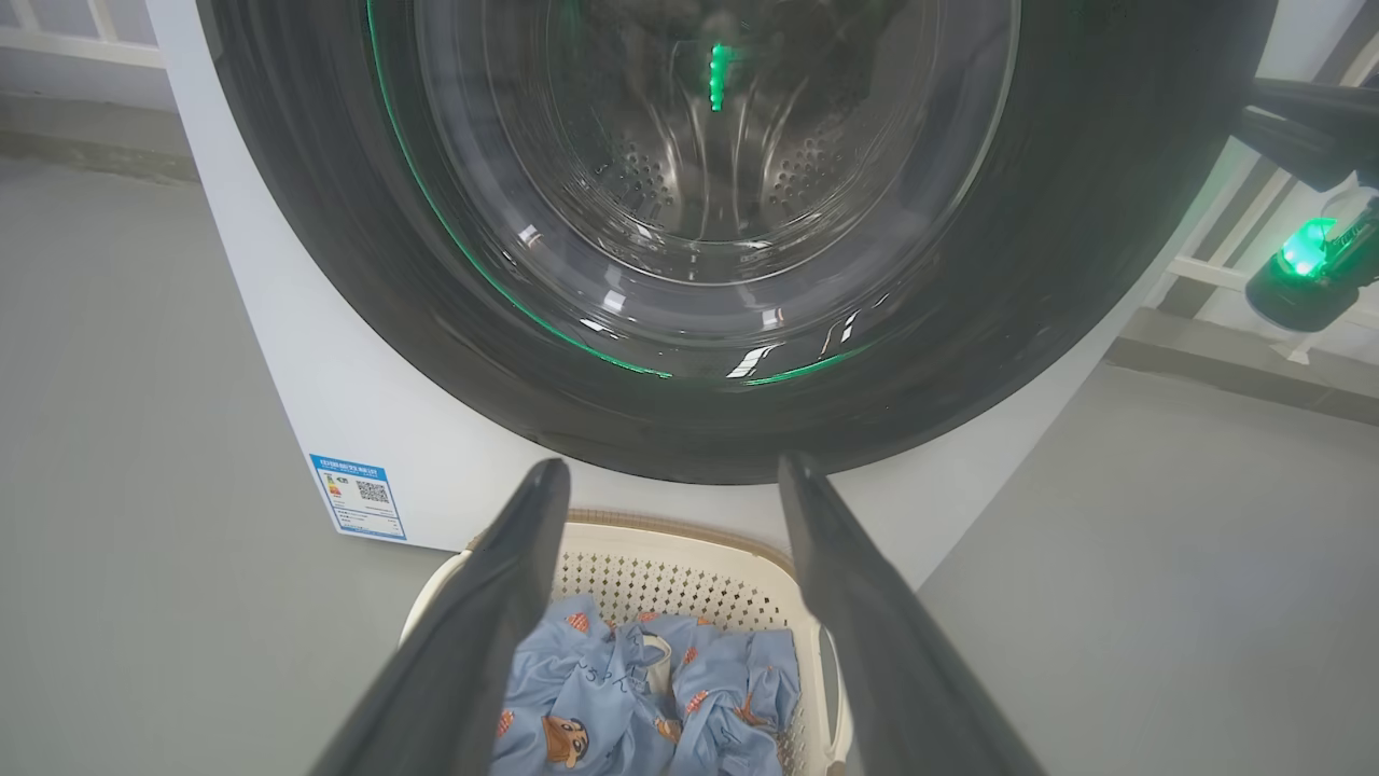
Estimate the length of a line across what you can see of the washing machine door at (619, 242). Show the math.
Actual span ≈ 44.6 cm
Opposite edges: (302, 242), (1165, 242)
Span in pixels = 1165 - 302 = 863 px
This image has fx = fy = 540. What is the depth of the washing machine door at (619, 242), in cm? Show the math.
Distance = focal length * actual span / span in pixels = 540 * 44.6 / 863 = 27.9 cm
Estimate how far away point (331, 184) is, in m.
0.28
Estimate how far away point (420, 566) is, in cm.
51.5
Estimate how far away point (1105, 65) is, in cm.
22.2
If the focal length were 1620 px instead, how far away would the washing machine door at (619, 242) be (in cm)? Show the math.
Distance = focal length * actual span / span in pixels = 1620 * 44.6 / 863 = 83.7 cm
